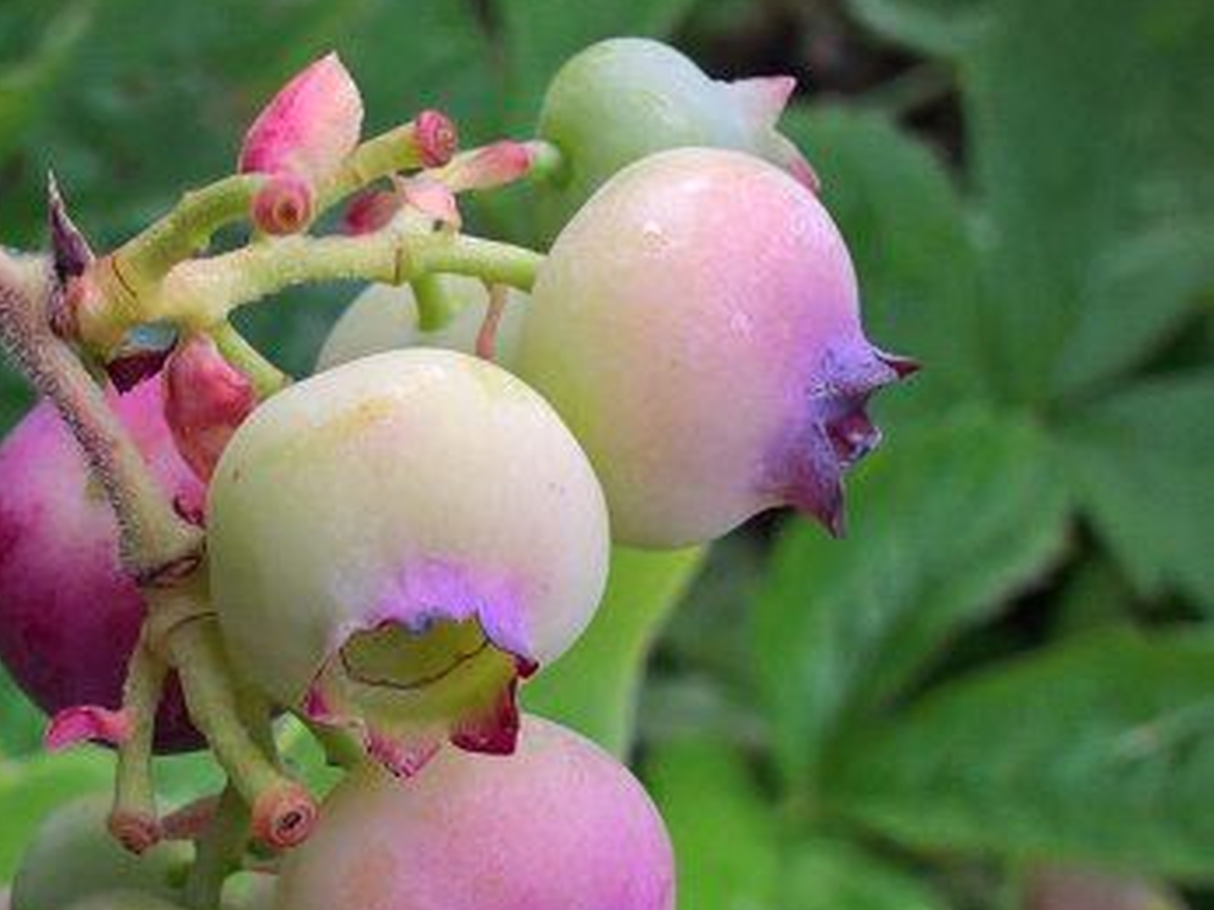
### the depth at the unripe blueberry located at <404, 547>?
0.115 meters

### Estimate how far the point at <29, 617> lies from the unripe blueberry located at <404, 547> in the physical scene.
0.021 meters

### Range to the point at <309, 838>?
0.125 meters

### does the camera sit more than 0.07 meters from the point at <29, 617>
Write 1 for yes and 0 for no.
1

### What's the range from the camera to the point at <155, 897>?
0.132 meters

